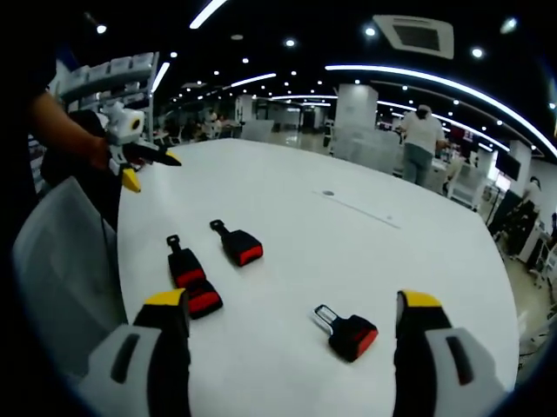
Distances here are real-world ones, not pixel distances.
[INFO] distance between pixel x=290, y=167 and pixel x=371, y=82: 208.1 inches
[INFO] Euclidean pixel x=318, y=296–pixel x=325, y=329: 2.2 inches
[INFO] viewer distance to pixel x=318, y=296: 9.7 inches
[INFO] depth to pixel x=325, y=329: 7.8 inches
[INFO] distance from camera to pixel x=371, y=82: 152.4 inches
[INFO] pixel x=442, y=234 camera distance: 16.4 inches
